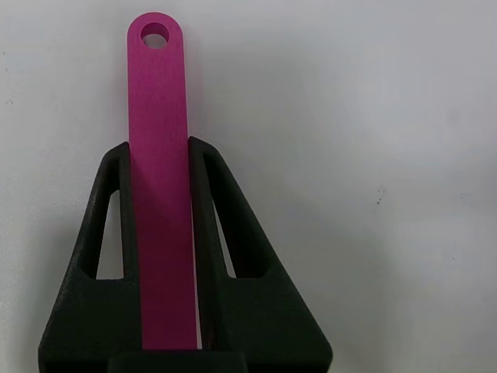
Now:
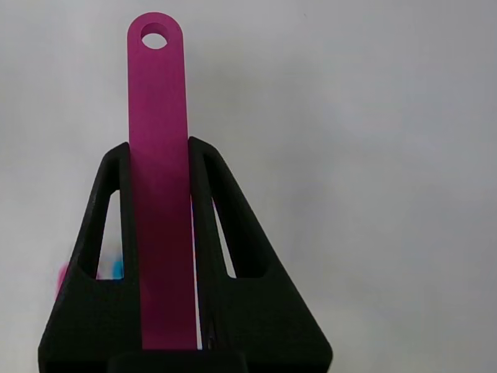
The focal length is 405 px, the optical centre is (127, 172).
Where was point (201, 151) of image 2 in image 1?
on the gripper
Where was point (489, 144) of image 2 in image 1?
out of view
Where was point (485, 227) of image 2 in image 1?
out of view
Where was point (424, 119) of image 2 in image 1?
out of view
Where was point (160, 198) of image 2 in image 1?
moved
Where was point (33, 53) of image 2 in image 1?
[293, 134]
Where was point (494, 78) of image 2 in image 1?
out of view
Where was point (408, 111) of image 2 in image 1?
out of view
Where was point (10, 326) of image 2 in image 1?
out of view
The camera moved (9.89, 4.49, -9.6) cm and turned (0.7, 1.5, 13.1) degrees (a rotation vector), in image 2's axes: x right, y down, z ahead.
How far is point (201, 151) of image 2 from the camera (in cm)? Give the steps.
In image 1: it moves with the camera, so can't triangulate
Depth ≈ 11.9 cm
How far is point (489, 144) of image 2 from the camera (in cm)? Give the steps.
In image 1: out of view, so can't triangulate
Depth ≈ 19.7 cm
